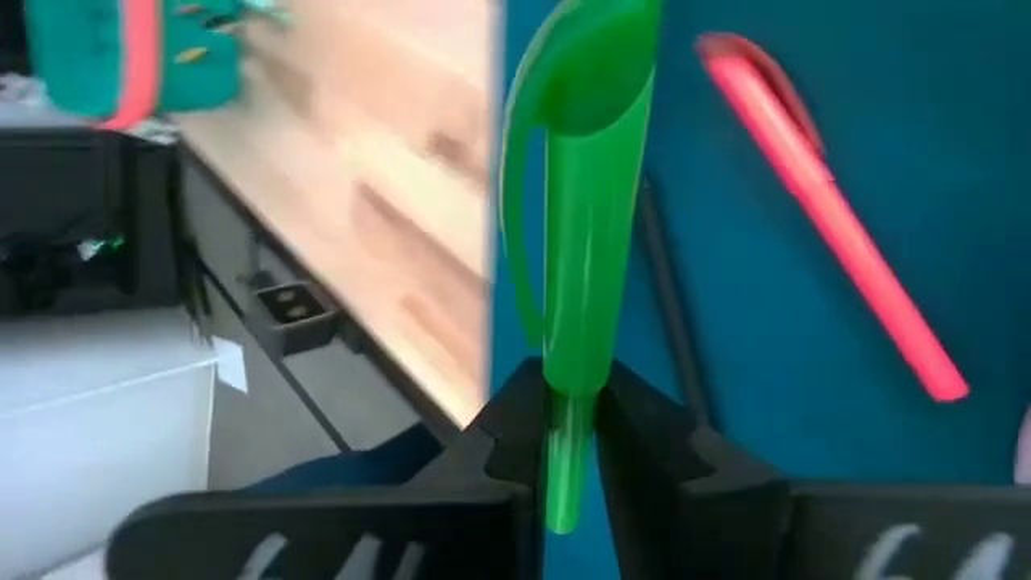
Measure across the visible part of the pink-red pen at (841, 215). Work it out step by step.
Real size: about 14.9 cm
Endpoints: (720, 33), (963, 398)
Size in pixels = sqrt((963 - 720)^2 + (398 - 33)^2) = 438 px
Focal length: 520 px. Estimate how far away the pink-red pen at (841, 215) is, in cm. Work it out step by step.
Distance from the camera = focal length * real size / size in pixels = 520 * 14.9 / 438 = 17.7 cm
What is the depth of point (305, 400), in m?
2.33
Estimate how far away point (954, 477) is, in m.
0.17
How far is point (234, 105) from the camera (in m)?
0.46
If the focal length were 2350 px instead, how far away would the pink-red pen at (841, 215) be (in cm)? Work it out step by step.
Distance from the camera = focal length * real size / size in pixels = 2350 * 14.9 / 438 = 79.9 cm
